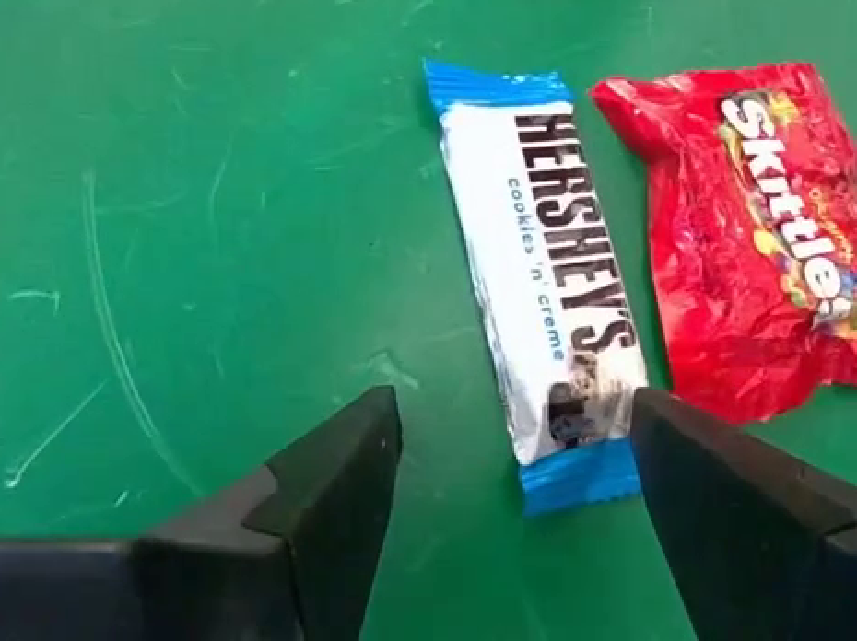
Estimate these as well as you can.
Need the vertical delta between the gripper's pointing axis and the red packet in tool coordinates. 0.028 meters up
Operator question: is the red packet to the gripper's left in this view? no
gripper pushed 0.015 meters where it points... still short of the red packet? yes
How far is the white-and-blue bar from the end of the gripper fingers? about 0.026 meters
